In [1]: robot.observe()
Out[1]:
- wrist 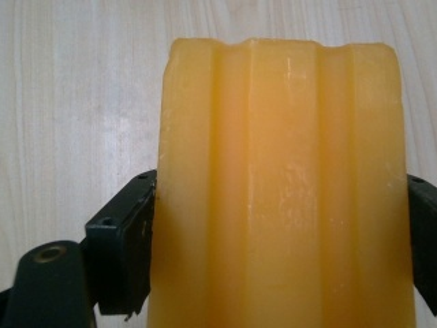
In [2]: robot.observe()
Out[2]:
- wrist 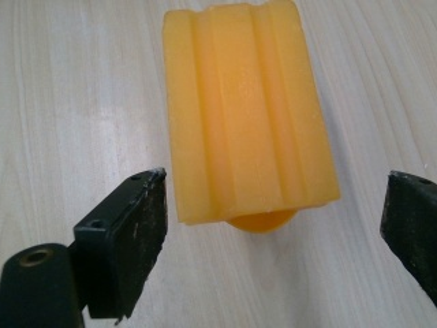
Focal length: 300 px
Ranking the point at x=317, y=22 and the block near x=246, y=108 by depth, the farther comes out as the point at x=317, y=22.
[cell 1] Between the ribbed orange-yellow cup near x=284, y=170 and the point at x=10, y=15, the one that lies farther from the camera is the point at x=10, y=15.
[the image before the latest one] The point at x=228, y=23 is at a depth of twenty-two centimetres.
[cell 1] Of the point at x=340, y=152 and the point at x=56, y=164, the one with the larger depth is the point at x=56, y=164.
